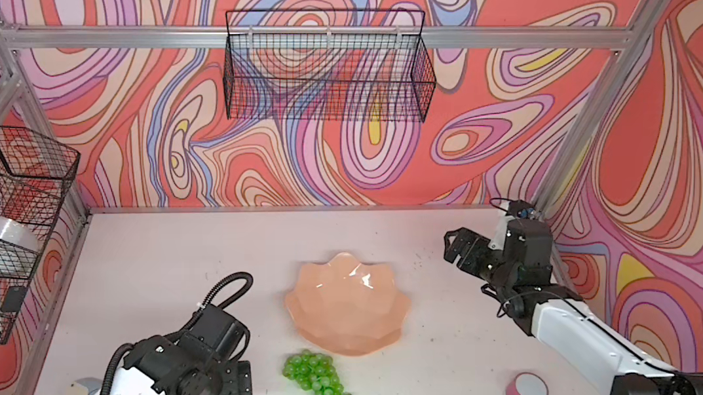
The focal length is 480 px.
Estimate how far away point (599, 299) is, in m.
1.054
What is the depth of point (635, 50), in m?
0.930
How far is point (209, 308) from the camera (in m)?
0.633
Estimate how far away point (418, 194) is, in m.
1.258
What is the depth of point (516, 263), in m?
0.719
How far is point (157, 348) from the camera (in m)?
0.563
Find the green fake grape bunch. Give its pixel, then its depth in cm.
(317, 373), 90.0 cm
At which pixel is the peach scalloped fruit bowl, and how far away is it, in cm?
(350, 307), 103.3 cm
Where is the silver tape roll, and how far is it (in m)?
(5, 243), 0.710 m
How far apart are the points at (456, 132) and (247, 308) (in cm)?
70.8
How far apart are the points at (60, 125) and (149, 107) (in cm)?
20.3
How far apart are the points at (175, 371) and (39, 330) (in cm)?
67.0
